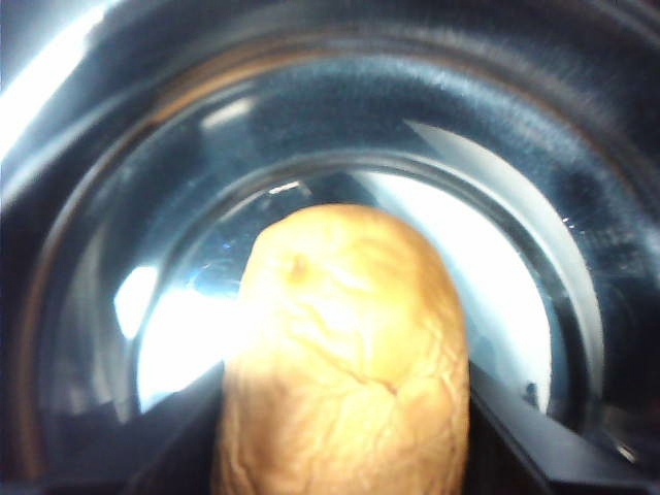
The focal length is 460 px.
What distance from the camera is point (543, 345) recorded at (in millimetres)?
131

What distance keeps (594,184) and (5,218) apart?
139 millimetres

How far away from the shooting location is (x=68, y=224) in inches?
4.79

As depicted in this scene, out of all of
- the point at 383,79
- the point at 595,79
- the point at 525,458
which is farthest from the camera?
the point at 383,79

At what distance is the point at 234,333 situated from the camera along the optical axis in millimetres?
93

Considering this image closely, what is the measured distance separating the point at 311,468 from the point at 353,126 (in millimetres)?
91

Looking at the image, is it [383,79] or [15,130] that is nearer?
[15,130]

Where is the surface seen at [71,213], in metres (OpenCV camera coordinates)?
(-0.069, -0.008, 0.121)

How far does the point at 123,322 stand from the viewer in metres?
0.14

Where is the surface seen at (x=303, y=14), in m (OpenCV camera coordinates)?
(-0.008, -0.054, 0.110)

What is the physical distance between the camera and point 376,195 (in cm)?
13.6

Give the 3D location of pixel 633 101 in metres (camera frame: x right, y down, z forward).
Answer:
(0.064, -0.031, 0.101)

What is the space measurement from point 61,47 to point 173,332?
3.24 inches

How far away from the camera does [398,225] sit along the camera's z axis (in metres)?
0.10

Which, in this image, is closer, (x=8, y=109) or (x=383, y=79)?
(x=8, y=109)

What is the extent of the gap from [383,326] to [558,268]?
0.07 metres

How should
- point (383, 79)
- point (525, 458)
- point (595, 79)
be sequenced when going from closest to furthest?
1. point (525, 458)
2. point (595, 79)
3. point (383, 79)

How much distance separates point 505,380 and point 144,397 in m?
0.10

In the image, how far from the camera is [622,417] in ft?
0.38

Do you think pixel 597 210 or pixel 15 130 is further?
pixel 597 210

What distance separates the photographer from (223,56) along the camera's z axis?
11.5 cm

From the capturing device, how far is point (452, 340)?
0.09 meters
